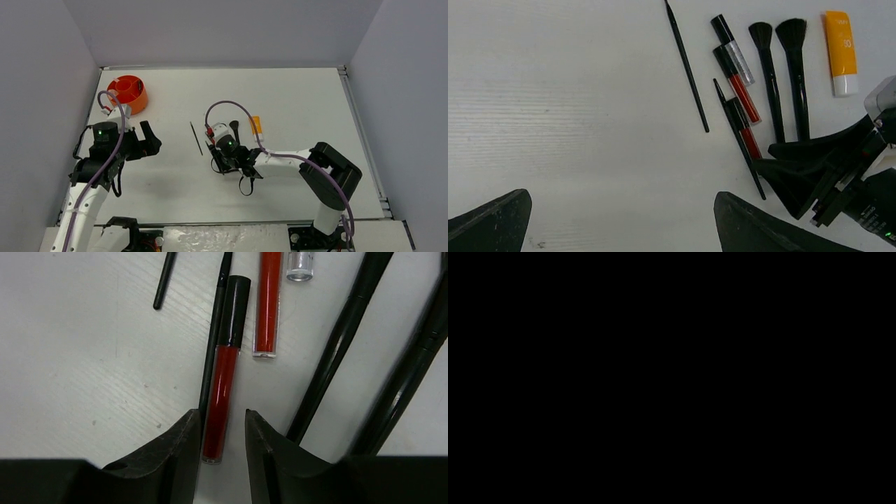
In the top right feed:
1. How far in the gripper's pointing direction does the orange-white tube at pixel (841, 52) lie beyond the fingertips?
Looks like 29.6 centimeters.
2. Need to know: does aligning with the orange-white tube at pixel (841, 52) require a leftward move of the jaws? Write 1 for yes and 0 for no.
0
